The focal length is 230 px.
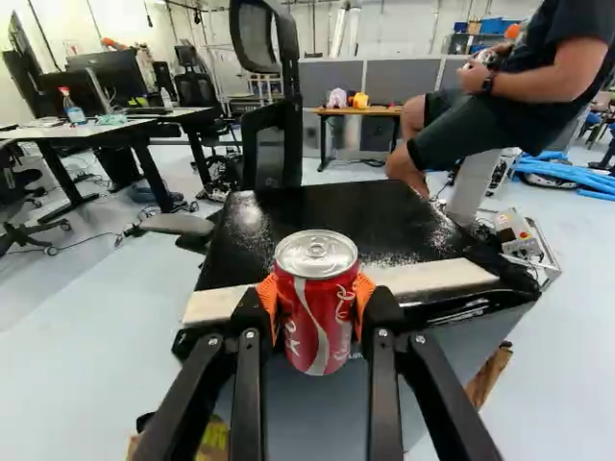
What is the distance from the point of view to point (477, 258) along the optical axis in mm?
349

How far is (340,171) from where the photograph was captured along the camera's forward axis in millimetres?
3006

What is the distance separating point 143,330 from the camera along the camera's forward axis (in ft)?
3.792

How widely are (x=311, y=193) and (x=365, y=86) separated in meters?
2.782

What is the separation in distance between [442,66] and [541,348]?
2.868 meters

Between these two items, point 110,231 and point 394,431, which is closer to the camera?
point 394,431

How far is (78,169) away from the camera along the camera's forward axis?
3.084 m

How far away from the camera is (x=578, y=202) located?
2270 mm

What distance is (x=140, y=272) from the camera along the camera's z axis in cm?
149.9

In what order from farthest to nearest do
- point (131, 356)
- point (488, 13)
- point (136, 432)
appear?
point (488, 13)
point (131, 356)
point (136, 432)

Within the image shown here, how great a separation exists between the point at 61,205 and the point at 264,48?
3.031 meters

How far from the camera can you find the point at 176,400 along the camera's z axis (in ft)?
0.307

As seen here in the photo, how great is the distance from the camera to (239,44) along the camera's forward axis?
59.3 centimetres

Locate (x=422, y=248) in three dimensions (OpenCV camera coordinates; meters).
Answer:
(0.175, 0.014, 0.384)

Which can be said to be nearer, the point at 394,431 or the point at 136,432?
the point at 394,431

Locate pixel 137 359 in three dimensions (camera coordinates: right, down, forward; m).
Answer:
(-0.819, 0.547, 1.034)

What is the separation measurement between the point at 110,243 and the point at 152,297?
85.6 centimetres

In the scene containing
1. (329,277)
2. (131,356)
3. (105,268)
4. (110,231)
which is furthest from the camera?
(110,231)

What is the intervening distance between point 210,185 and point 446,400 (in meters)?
2.558

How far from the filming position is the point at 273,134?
0.703 metres

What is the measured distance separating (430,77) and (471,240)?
3.050 meters

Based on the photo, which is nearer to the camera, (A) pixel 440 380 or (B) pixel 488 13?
(A) pixel 440 380

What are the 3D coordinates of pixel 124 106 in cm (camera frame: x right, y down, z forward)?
(-158.4, -110.0, 184.6)
